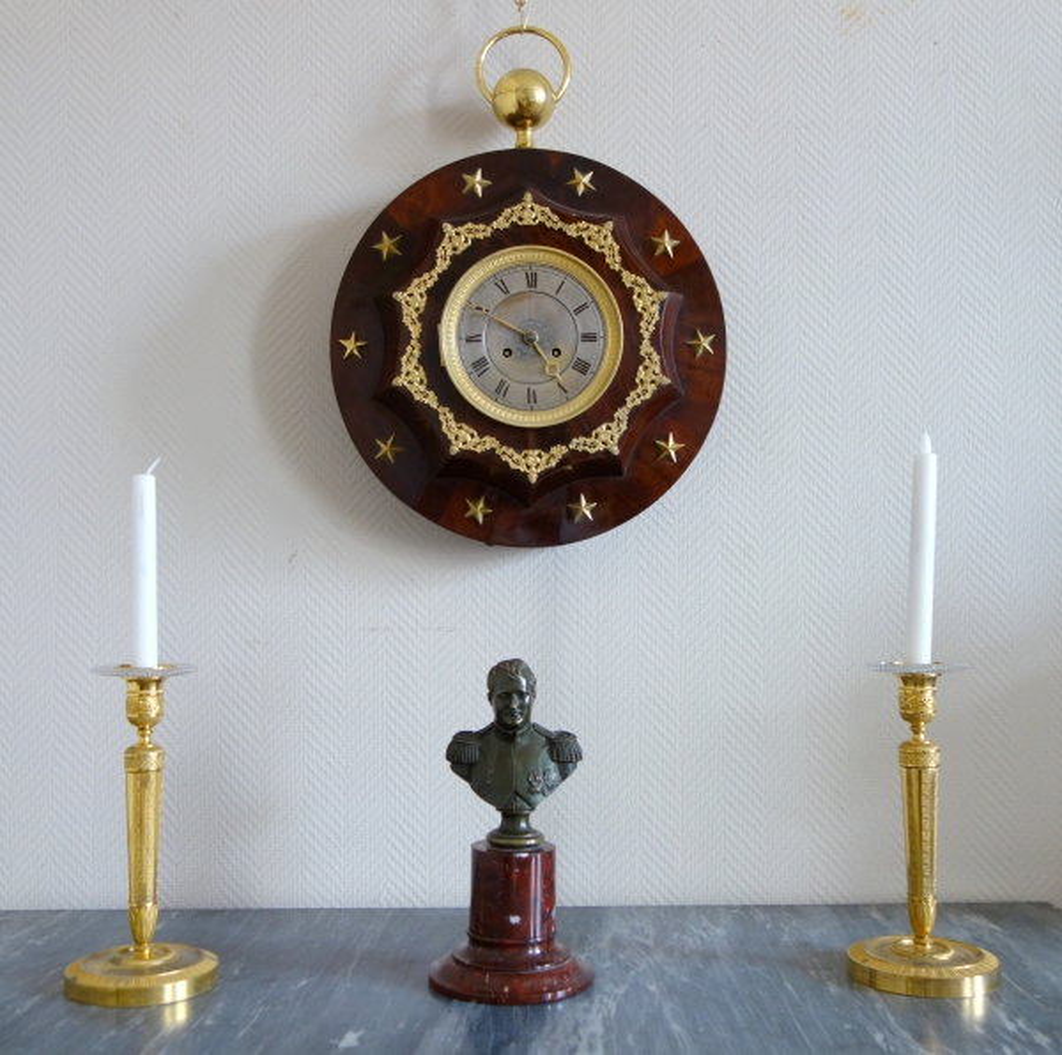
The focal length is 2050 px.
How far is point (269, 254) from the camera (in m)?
1.96
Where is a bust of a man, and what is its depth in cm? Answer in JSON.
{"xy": [514, 756], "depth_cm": 169.6}
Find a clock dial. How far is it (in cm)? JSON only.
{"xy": [531, 337], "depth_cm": 188.5}
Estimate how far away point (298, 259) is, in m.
1.95
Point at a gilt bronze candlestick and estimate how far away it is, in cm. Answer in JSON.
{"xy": [142, 825], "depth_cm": 170.2}
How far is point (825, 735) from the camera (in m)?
1.94
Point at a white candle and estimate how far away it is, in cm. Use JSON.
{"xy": [923, 558], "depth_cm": 171.8}
